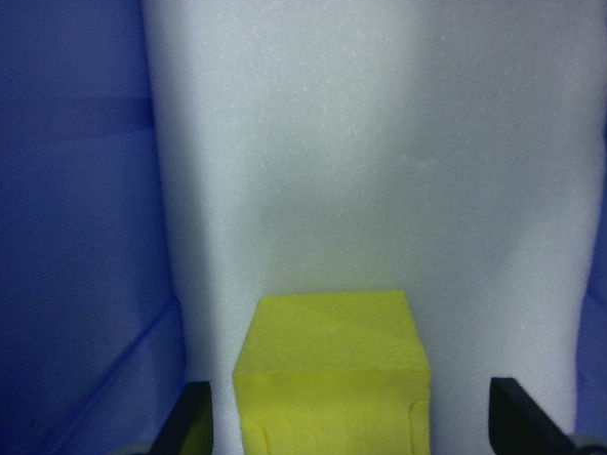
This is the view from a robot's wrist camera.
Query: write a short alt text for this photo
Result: a close-up from a gripper camera of a yellow-green block on a pale sheet inside a blue container.
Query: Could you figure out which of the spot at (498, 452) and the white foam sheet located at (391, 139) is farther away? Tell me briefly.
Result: The white foam sheet located at (391, 139), I'd say.
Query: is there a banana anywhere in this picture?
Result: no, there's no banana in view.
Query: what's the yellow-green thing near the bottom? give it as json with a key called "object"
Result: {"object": "block"}
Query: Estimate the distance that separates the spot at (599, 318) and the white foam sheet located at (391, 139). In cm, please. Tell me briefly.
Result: I'd say 10.5cm.
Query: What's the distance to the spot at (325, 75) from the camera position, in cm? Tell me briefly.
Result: 17.3cm or so.
